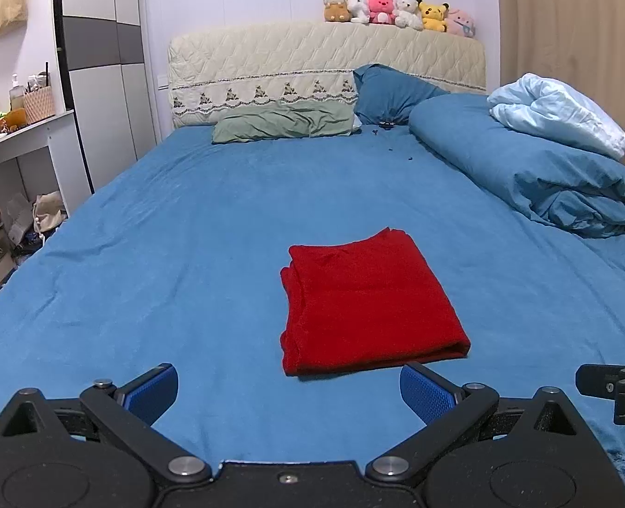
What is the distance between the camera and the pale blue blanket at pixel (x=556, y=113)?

about 683 mm

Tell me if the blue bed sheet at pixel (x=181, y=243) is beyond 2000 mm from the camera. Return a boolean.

false

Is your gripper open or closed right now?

Open

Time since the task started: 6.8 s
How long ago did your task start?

6.8 s

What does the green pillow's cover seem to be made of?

Soft fabric

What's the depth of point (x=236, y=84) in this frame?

about 1702 mm

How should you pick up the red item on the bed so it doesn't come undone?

Grip all its layers together

